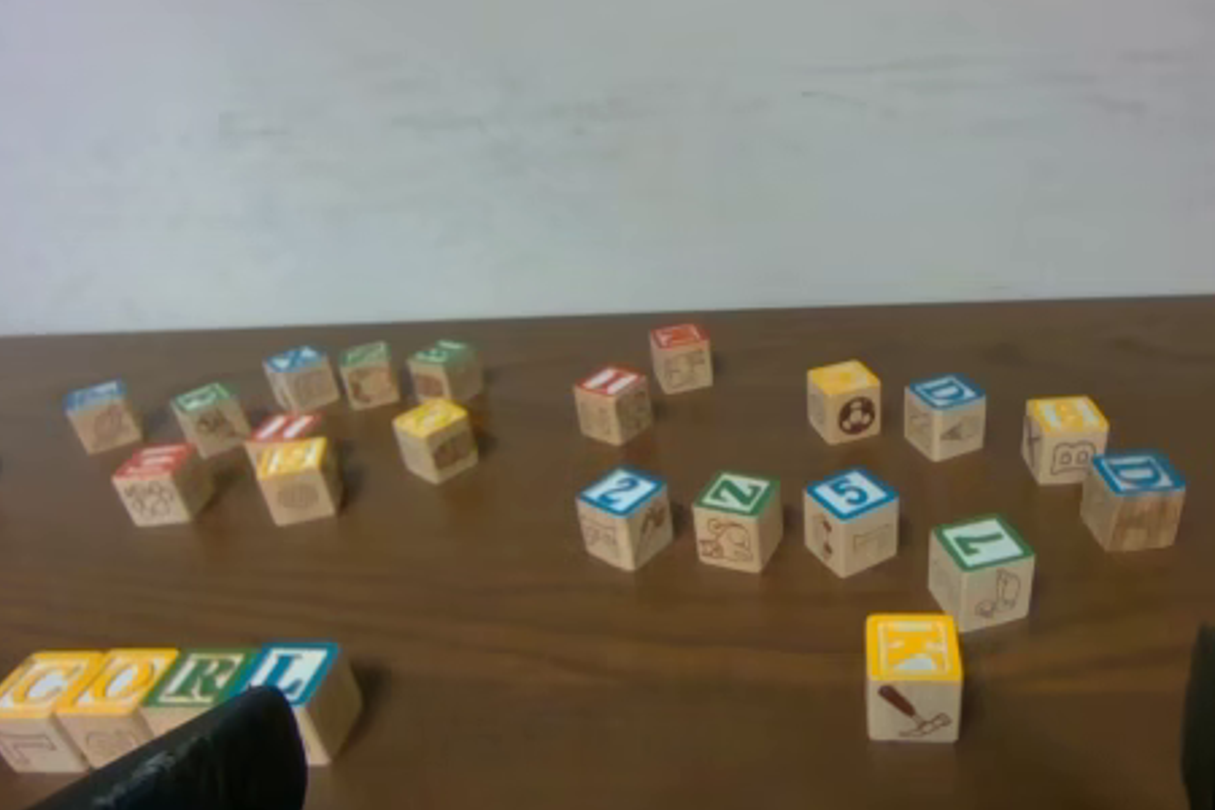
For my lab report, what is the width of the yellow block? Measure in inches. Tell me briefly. To grasp the yellow block, the gripper must open about 1.2 inches.
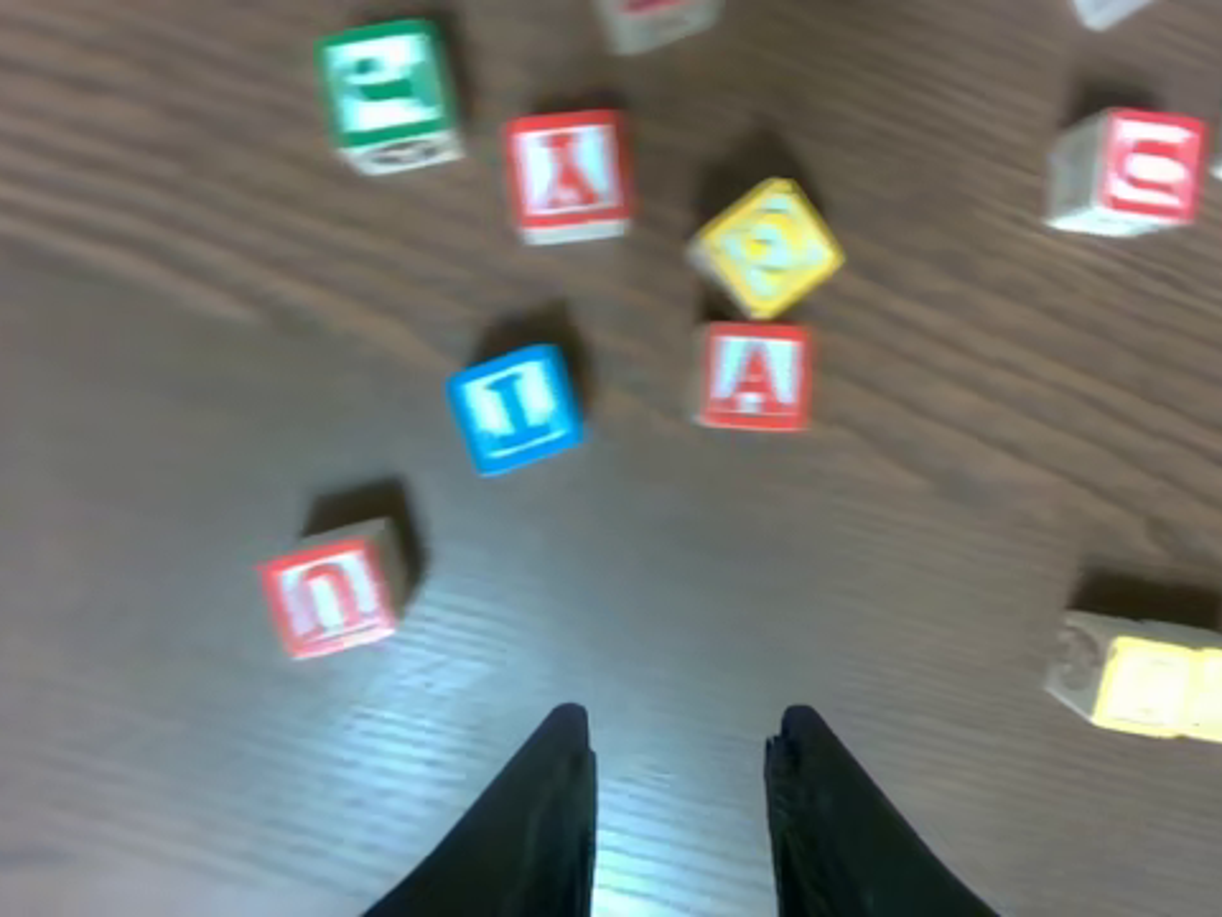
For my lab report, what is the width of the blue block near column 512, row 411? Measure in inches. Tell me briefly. To grasp the blue block near column 512, row 411, the gripper must open about 1.3 inches.
